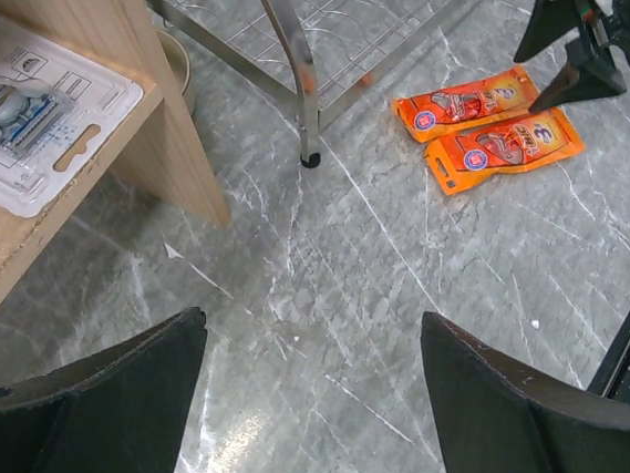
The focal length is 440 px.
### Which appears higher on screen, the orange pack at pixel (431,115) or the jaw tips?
The orange pack at pixel (431,115).

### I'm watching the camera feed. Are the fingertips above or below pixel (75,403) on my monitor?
Above.

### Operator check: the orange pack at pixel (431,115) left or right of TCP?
Right.

